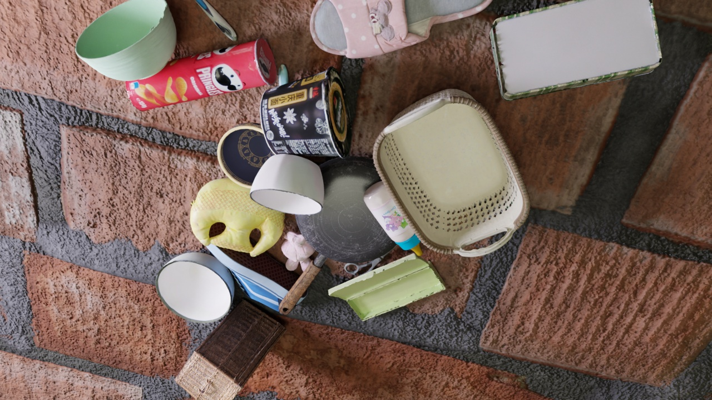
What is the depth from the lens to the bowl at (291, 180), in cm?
79.4
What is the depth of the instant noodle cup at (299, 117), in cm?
78.1
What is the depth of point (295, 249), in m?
0.939
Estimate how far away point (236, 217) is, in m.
0.875
